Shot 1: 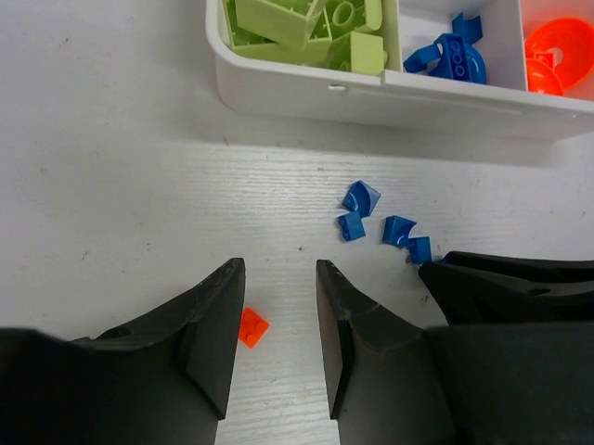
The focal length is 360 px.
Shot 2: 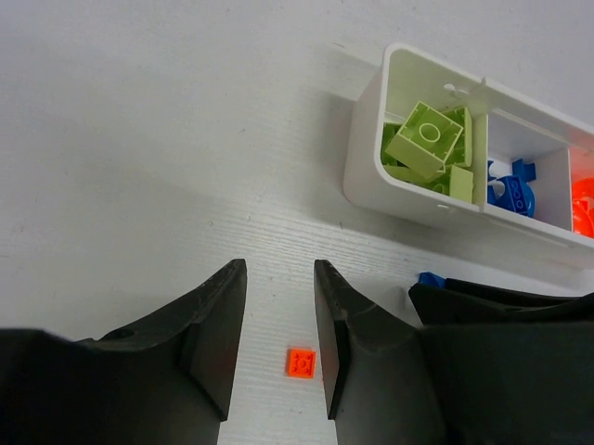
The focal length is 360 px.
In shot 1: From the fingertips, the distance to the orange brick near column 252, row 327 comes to 60 mm.
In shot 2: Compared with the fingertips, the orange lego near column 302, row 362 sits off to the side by 8 mm to the right.
